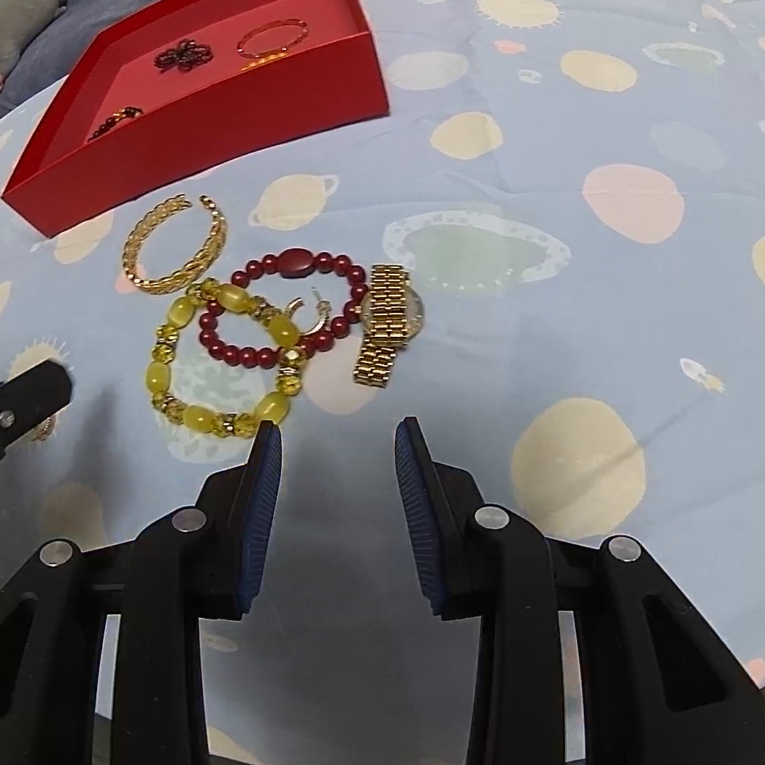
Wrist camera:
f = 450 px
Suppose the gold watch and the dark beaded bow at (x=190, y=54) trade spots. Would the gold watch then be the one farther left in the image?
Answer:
yes
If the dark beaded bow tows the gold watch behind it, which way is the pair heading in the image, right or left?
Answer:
left
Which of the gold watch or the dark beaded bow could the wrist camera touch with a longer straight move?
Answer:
the dark beaded bow
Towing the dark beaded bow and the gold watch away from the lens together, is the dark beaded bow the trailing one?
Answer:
no
